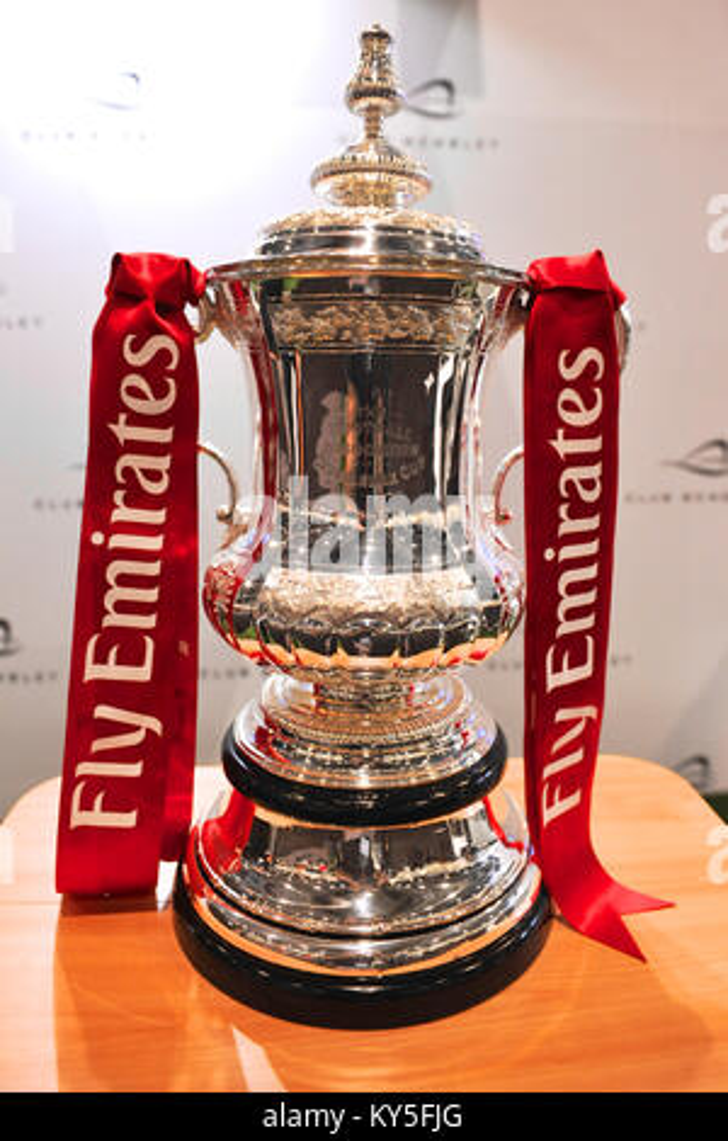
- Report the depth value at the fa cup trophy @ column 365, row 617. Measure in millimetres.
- 620 millimetres.
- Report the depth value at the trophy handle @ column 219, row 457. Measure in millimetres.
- 688 millimetres.
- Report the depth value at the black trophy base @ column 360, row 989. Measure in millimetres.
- 602 millimetres.
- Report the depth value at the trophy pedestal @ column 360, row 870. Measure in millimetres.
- 645 millimetres.
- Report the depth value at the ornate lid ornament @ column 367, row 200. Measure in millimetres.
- 672 millimetres.
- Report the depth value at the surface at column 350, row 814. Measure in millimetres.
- 644 millimetres.
